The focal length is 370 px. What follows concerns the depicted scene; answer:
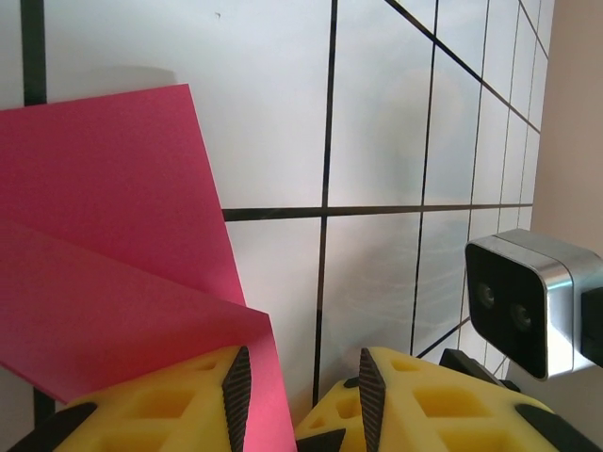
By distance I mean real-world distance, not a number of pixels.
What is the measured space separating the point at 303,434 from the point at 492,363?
37.3 centimetres

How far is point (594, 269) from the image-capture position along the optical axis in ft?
0.369

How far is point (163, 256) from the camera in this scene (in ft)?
0.289

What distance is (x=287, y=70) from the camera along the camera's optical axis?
0.129 meters

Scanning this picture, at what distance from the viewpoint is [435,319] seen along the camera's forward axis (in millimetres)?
267

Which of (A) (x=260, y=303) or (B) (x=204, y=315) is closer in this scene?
(B) (x=204, y=315)

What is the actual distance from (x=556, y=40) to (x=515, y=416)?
2.173 feet

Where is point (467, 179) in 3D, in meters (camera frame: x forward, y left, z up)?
(0.291, -0.132, 0.038)

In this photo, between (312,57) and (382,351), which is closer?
(382,351)

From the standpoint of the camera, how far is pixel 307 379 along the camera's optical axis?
0.156 m

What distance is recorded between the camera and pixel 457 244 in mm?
287

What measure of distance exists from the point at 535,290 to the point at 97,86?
0.454 feet

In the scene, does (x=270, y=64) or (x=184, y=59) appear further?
(x=270, y=64)

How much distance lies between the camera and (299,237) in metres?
0.143

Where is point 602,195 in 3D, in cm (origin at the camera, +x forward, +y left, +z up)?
(51.9, -42.6, 4.6)

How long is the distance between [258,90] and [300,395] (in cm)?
11.9

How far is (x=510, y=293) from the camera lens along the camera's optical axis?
0.436ft
